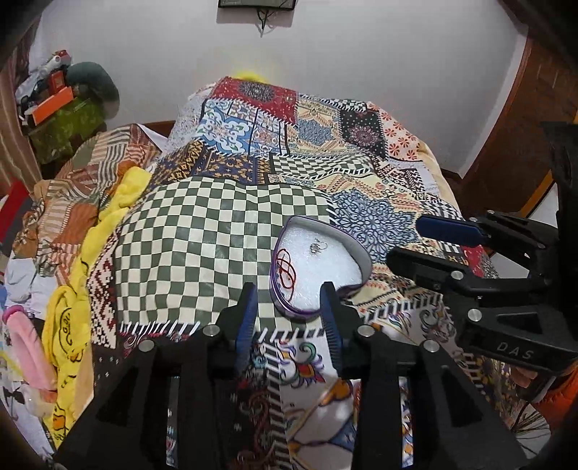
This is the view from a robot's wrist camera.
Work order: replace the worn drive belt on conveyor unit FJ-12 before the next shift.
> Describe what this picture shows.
A black robot gripper is over a colourful patchwork cover with a white-lined open container on it, and there are fabrics piled along the left side.
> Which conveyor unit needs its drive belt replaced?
The drive belt needs replacing on conveyor unit FJ-12.
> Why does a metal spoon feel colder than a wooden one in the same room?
Metal conducts heat away from your hand faster than wood does.
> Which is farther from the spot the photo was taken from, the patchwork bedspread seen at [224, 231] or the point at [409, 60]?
The point at [409, 60].
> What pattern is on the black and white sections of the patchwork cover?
Those sections have a checkered pattern, like a chessboard.
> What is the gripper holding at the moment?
Nothing that can be seen
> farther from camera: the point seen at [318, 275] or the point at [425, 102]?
The point at [425, 102].
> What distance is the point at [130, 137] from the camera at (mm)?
635 mm.
